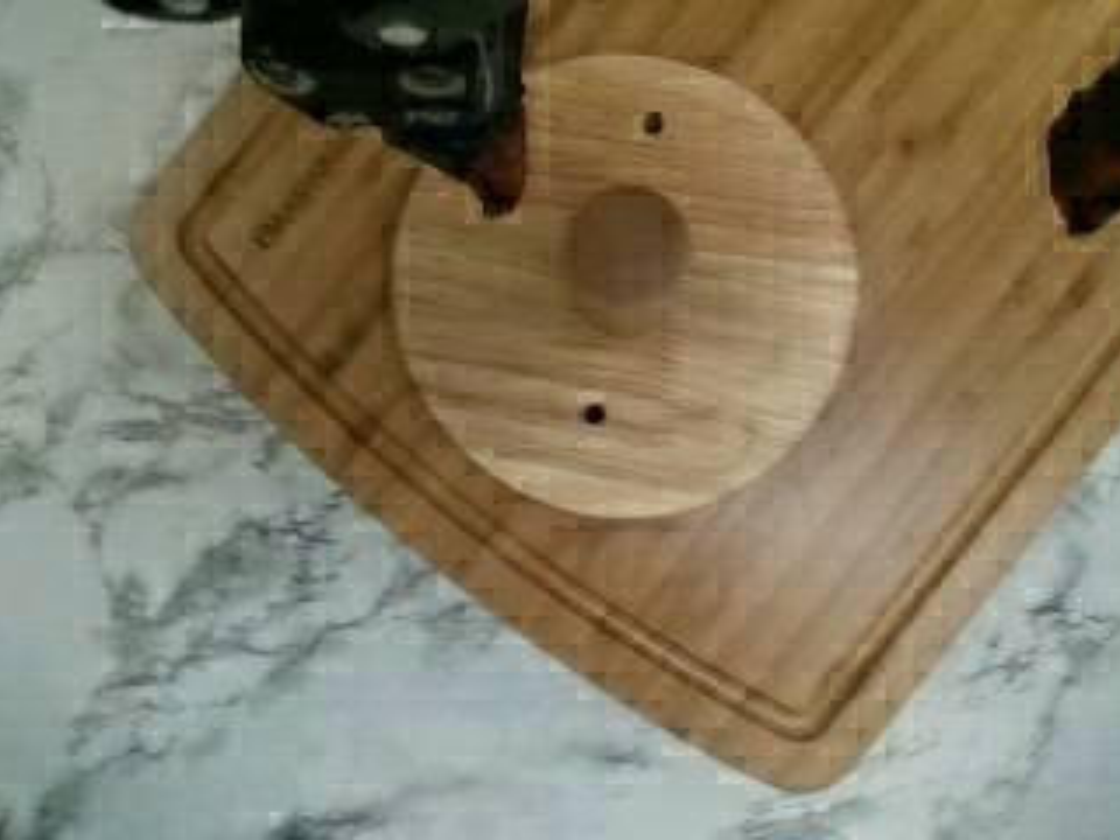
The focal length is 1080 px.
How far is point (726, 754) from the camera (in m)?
0.350
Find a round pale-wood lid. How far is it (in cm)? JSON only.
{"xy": [649, 288], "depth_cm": 26.2}
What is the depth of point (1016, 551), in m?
0.351
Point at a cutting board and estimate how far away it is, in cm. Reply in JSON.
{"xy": [761, 614], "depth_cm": 35.0}
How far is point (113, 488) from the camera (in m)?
0.373
